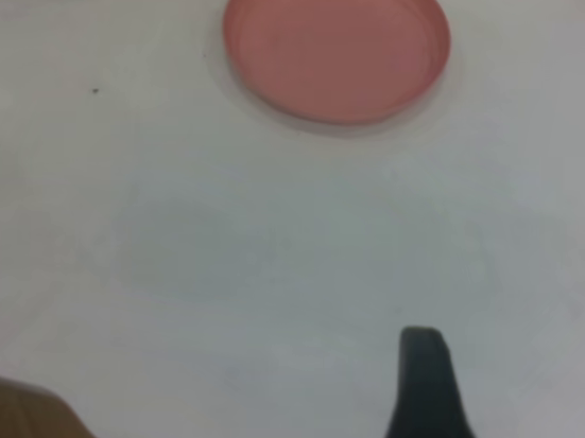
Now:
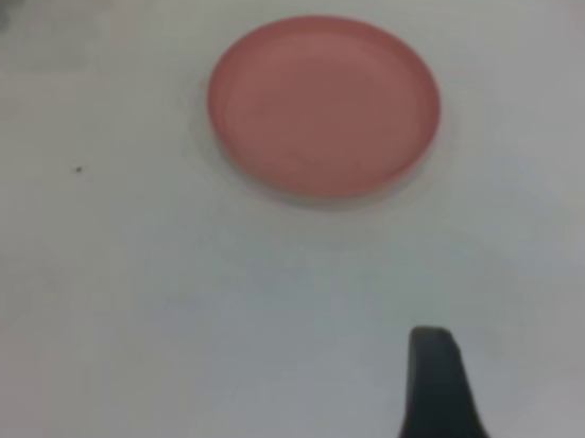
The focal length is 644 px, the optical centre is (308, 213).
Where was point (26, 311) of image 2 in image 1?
[44, 216]
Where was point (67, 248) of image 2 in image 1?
[85, 161]
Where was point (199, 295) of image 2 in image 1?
[212, 207]
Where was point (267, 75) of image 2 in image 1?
[280, 9]
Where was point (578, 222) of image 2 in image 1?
[580, 153]
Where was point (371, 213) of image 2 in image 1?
[380, 139]
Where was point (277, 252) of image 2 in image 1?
[289, 172]
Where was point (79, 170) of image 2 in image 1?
[95, 91]
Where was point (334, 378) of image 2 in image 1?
[343, 285]
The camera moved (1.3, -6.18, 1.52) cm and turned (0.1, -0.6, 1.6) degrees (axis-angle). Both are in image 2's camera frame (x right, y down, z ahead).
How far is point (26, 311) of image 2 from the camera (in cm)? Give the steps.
Match in image 1: (44, 216)
Lens distortion: small
Without the rotation = (44, 216) rotated by (-0.1, 0.6, -1.6) degrees = (52, 224)
Parallax in y = 224 - 311 = -87 px
Pixels from centre = 224 - 213 = 11 px
Depth = (focal length * move down - pixels from centre * move ahead) / parallax = (644 * (-6.18) - 11 * 1.52) / (-87) = (-3979.92 - 16.72) / (-87) = -3996.64 / (-87) = 45.9 cm
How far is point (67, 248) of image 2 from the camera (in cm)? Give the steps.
Match in image 1: (85, 161)
Lens distortion: small
Without the rotation = (85, 161) rotated by (-0.1, 0.6, -1.6) degrees = (91, 168)
Parallax in y = 168 - 248 = -80 px
Pixels from centre = 168 - 213 = -45 px
Depth = (focal length * move down - pixels from centre * move ahead) / parallax = (644 * (-6.18) - (-45) * 1.52) / (-80) = (-3979.92 - (-68.4)) / (-80) = -3911.52 / (-80) = 48.9 cm
